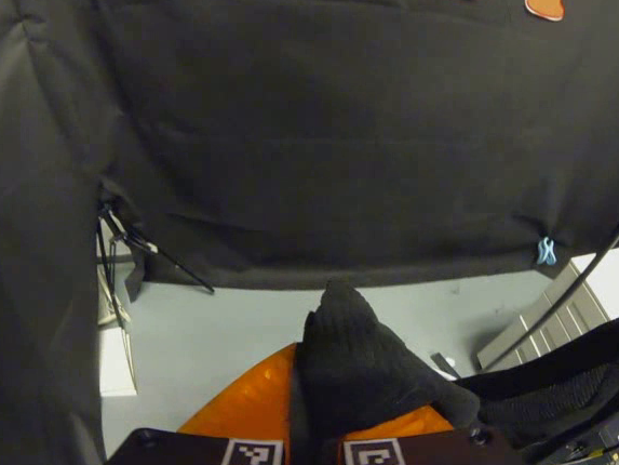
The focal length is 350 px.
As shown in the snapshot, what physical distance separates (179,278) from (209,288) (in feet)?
0.425

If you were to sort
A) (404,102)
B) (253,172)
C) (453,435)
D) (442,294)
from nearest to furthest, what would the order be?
(453,435), (404,102), (253,172), (442,294)

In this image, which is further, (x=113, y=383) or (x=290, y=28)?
(x=113, y=383)

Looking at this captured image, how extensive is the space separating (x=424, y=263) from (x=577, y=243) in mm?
862

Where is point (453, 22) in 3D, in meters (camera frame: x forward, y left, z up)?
(0.626, -0.349, 0.558)

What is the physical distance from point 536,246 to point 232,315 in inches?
52.84

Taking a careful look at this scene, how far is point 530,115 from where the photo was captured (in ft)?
2.777

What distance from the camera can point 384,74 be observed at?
28.84 inches

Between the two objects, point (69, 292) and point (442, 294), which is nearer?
point (69, 292)

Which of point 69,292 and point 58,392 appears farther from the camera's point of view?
point 69,292

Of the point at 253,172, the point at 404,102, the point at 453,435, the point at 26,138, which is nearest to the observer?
the point at 453,435

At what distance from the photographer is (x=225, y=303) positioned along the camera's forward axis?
4.027ft

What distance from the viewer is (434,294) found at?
1.305m

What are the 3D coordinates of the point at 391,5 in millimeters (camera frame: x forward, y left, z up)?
(594, -185, 563)

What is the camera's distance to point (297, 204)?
103.7cm

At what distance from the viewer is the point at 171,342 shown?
1070 millimetres

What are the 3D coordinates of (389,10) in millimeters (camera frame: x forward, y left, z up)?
(603, -181, 554)

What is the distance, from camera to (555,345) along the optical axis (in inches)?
26.08

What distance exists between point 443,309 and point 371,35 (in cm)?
110.7

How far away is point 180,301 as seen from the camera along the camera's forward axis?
1.213 meters

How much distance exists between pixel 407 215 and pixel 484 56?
0.620 metres

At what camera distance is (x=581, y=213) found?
120.7 centimetres

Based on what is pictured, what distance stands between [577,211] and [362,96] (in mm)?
1187
